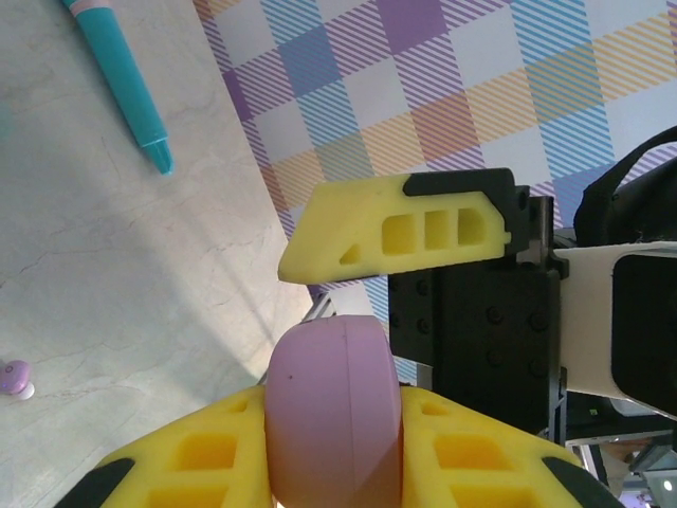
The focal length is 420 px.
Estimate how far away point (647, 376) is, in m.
0.115
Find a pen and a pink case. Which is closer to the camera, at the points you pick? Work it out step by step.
Pen: at (95, 16), depth ≈ 39.7 cm
Pink case: at (332, 386), depth ≈ 7.5 cm
Comparison: 7.5 < 39.7
Closer to the camera: pink case
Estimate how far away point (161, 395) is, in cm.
39.4
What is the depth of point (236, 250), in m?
0.569
